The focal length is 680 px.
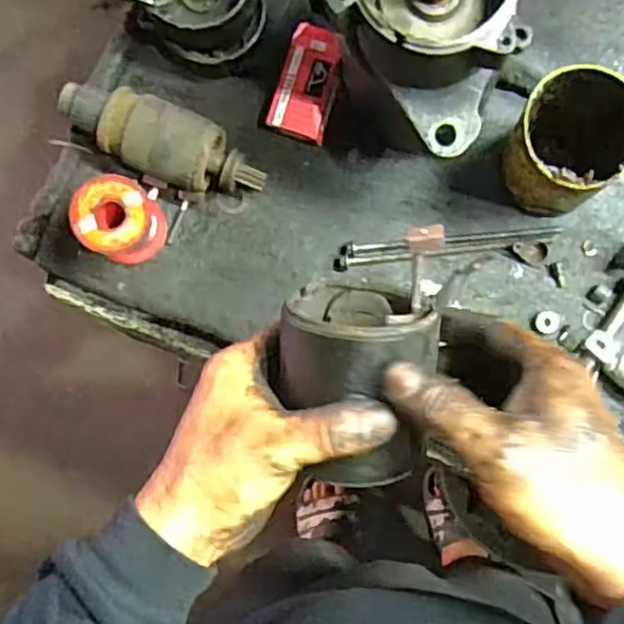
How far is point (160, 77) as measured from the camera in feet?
1.768

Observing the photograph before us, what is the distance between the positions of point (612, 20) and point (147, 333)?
0.427 m

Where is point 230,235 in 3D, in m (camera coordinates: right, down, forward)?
(-0.060, -0.057, 0.533)

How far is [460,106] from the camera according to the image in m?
0.403

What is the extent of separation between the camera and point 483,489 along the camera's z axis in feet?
0.920

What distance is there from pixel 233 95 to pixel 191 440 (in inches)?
11.96

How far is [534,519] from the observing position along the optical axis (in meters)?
0.273

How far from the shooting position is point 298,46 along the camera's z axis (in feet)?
1.666

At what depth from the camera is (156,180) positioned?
0.518 meters

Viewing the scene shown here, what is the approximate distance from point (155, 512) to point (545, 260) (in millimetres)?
336

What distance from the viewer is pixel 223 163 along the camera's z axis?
501 mm

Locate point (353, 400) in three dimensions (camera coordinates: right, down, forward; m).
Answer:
(0.020, 0.042, 0.314)

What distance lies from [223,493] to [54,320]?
108.3cm

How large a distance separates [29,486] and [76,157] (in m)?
0.946

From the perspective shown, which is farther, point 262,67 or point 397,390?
point 262,67

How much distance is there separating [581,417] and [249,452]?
0.149 metres

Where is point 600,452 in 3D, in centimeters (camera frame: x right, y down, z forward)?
(12.3, 6.0, 27.7)

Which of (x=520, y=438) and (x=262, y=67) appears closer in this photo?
(x=520, y=438)

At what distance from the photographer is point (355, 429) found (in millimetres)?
306

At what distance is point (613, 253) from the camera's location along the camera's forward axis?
1.643 feet
